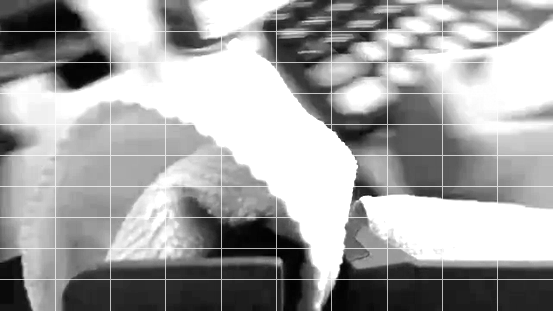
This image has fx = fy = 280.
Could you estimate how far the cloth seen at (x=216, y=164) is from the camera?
about 66 millimeters
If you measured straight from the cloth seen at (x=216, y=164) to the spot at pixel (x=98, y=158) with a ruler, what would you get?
about 39 millimeters
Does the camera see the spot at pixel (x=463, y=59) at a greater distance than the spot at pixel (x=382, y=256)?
yes
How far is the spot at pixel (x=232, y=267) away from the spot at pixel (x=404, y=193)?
about 106 millimeters
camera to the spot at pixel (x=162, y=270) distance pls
about 35 millimeters
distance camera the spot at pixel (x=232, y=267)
about 36 millimeters
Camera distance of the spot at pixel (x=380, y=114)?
about 128 millimeters
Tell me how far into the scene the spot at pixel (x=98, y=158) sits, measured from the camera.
about 79 millimeters
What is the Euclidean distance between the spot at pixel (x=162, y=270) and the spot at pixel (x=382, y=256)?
about 46 millimeters
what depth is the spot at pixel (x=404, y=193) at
about 122 millimeters
